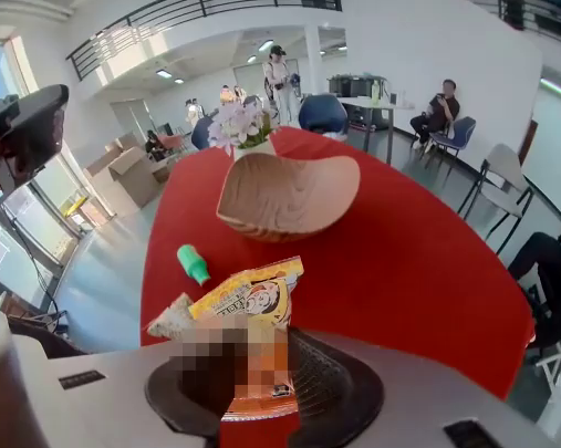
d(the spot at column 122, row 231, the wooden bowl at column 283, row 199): 256.3 centimetres
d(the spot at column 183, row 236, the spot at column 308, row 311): 29.7 centimetres
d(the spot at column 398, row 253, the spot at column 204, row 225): 38.4 centimetres
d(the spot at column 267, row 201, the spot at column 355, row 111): 380.2 centimetres
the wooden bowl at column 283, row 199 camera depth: 35.1 centimetres
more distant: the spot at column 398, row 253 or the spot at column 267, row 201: The spot at column 267, row 201
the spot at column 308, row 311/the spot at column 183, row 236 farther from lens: The spot at column 183, row 236
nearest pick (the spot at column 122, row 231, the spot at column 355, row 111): The spot at column 122, row 231
